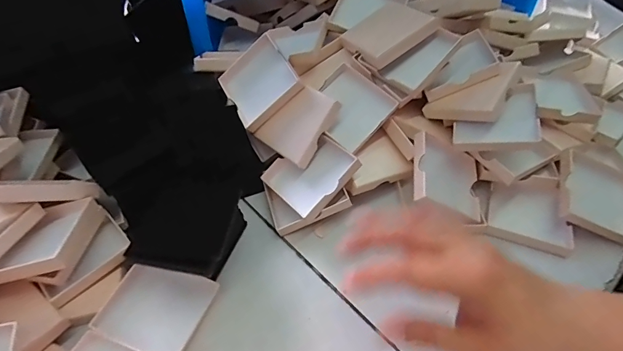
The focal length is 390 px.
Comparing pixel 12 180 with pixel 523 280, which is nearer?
pixel 523 280

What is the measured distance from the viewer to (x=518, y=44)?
507 millimetres

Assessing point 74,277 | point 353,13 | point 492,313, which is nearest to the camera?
point 492,313

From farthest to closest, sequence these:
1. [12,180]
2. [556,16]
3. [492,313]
[556,16] → [12,180] → [492,313]

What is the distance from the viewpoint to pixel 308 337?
327mm

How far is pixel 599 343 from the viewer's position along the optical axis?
24.2cm

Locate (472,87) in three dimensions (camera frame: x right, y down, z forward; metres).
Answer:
(0.174, -0.095, 0.416)

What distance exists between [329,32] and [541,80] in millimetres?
279

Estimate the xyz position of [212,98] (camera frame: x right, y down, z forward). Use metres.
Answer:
(-0.111, -0.086, 0.430)

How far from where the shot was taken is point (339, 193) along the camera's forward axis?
385 mm

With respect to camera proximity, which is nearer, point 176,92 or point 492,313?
point 492,313

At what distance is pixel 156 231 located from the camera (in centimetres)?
33.7

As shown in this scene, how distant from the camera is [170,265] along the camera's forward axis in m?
0.31

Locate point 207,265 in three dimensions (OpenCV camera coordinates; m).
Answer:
(-0.082, 0.070, 0.303)

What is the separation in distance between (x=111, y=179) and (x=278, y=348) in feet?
0.71

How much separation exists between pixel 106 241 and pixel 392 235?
0.27 metres

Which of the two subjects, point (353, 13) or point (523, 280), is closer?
point (523, 280)

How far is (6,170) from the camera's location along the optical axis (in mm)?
384

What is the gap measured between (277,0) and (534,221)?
1.538 feet

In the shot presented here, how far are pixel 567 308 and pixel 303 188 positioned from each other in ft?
0.80

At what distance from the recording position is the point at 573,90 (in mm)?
474

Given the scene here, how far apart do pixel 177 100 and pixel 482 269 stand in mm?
338

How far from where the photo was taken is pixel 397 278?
24.0 centimetres
